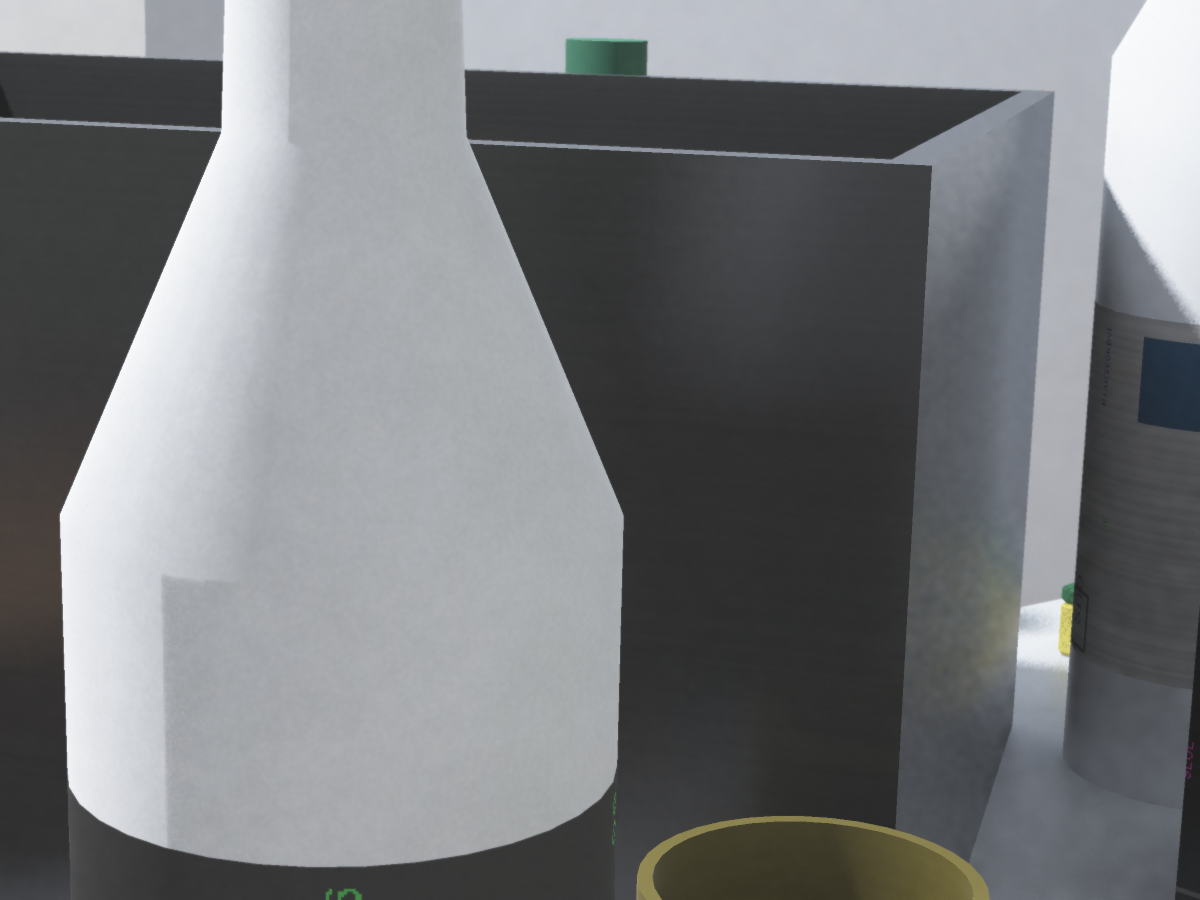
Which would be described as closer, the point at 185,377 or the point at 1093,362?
the point at 185,377

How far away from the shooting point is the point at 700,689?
0.488 meters

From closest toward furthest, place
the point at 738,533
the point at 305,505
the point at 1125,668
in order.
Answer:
the point at 305,505 → the point at 738,533 → the point at 1125,668

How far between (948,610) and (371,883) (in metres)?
0.296

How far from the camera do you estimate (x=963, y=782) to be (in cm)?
62.3

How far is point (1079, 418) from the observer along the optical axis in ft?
10.712

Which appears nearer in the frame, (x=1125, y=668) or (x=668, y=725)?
(x=668, y=725)

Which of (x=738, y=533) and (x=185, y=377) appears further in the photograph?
(x=738, y=533)

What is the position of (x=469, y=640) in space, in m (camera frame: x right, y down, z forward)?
(-0.016, 0.023, 0.273)

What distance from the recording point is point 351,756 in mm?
272

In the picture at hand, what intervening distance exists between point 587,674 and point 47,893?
11.79 inches

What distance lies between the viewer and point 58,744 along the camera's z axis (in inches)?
21.11

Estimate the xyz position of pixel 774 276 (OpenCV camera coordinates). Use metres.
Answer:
(0.036, -0.036, 0.464)

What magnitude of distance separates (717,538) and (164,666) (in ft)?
0.723

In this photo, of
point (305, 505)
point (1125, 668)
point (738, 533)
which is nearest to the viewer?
point (305, 505)

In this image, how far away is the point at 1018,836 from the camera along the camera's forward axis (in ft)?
2.230

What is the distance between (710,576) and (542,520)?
0.672ft

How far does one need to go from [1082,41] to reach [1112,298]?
8.394 feet

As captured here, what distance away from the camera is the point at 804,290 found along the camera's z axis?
0.463m

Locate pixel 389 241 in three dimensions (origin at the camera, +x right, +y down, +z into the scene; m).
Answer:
(-0.026, -0.026, 0.276)

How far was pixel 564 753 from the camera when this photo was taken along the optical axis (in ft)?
0.945

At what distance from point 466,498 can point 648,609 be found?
217 mm

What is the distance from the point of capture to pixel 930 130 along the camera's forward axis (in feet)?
2.417
